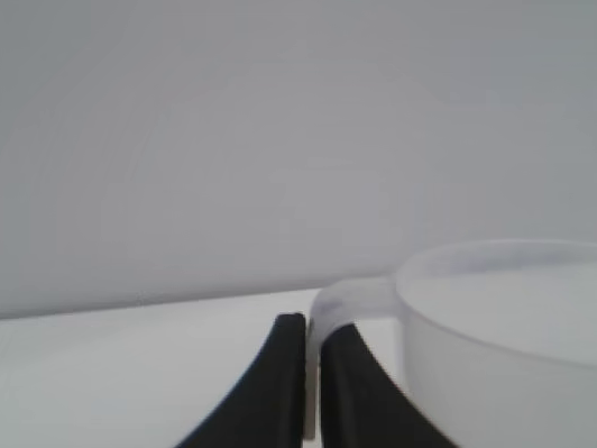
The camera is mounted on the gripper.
[INFO] depth at point <434, 173>: 16 inches.
[INFO] depth at point <367, 81>: 15 inches.
[INFO] depth at point <395, 191>: 16 inches.
[INFO] depth at point <376, 163>: 16 inches.
[INFO] depth at point <560, 126>: 16 inches.
[INFO] depth at point <45, 419>: 13 inches.
[INFO] estimated 3D distance, point <434, 173> to point <367, 81>: 3 inches.
